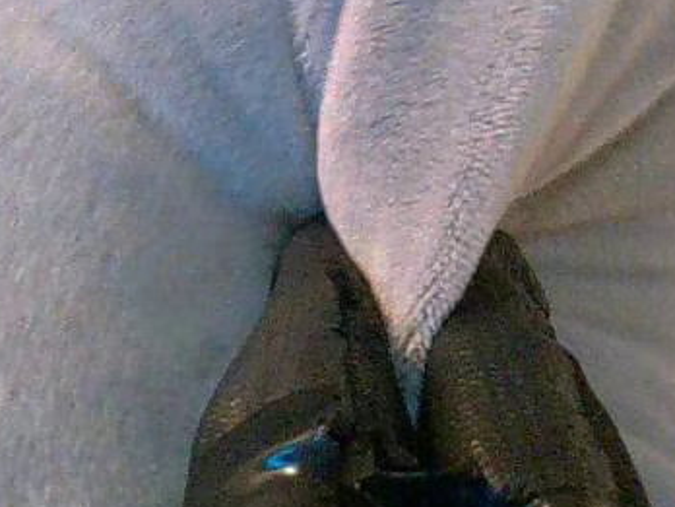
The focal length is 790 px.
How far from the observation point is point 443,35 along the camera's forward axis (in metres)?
0.073

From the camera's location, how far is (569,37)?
0.070 m

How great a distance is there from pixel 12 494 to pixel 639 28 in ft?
0.258

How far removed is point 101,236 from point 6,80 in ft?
0.067

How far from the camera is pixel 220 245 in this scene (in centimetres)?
8.8

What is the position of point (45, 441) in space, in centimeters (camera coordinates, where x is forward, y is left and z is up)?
(7.2, 2.6, -1.7)

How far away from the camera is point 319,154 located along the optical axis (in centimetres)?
8.3

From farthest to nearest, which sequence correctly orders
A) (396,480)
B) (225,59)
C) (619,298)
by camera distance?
(619,298), (225,59), (396,480)

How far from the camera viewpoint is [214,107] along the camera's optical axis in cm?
8.5

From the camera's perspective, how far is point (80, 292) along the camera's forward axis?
0.256ft

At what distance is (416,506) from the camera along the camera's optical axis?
6.2 centimetres

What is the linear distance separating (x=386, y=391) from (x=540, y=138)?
0.089 feet

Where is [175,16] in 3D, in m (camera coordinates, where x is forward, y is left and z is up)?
(0.083, 0.018, 0.026)

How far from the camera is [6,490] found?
7.1cm

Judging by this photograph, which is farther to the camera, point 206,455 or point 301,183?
point 301,183

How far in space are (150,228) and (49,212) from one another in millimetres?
10

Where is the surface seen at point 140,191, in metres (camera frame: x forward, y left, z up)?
(0.084, 0.021, 0.007)

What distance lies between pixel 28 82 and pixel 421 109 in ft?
0.139

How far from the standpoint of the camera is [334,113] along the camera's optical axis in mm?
79

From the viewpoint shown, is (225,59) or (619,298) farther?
(619,298)

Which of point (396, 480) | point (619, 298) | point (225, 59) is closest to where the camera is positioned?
point (396, 480)

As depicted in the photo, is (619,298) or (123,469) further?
(619,298)

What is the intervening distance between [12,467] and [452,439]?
1.54 inches
